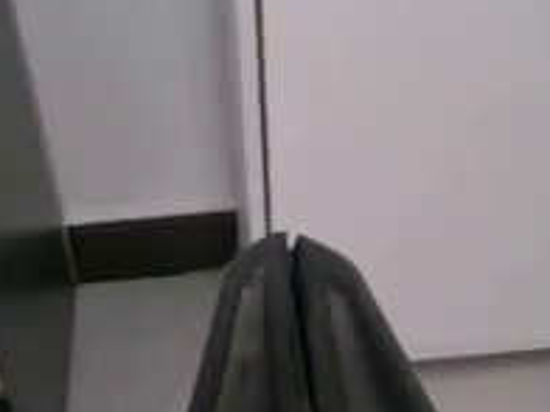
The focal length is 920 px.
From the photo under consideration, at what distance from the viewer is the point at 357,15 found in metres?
0.463

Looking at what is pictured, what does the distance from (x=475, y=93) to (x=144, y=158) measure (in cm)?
37.2

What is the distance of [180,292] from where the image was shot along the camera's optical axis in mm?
846

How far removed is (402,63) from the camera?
1.578 feet

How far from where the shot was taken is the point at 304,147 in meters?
0.506

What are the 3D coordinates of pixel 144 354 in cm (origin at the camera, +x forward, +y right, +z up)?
(77.8, -11.3, -12.8)

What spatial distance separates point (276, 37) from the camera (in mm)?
466

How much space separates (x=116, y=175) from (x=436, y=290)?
0.336 m

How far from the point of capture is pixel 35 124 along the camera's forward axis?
74.0cm

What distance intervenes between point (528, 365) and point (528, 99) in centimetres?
31.0

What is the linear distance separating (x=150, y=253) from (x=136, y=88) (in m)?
0.169

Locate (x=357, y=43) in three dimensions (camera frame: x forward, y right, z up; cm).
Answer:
(47.1, 4.0, 7.9)

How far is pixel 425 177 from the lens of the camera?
0.529 m

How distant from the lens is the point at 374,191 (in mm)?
530

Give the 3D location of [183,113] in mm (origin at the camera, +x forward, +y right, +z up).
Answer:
(777, -78, 76)

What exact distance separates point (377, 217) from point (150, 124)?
0.299 meters

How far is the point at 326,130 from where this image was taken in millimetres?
501
